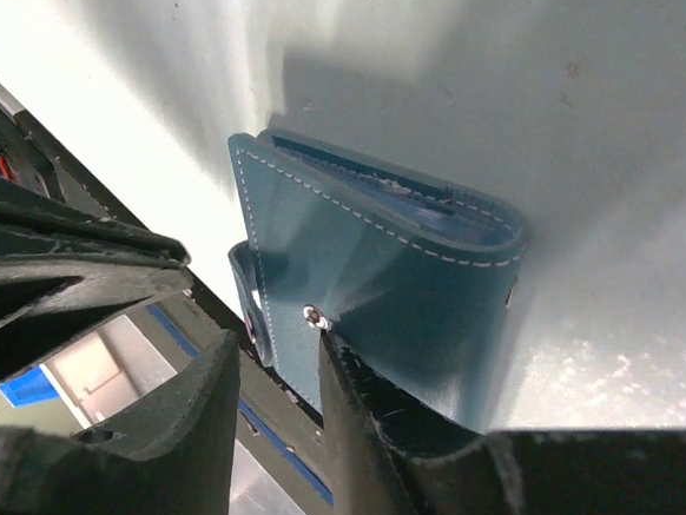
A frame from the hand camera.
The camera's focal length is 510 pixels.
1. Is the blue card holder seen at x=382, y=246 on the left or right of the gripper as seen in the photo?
Right.
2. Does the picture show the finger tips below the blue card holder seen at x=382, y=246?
Yes.
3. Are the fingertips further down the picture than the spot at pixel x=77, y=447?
No.
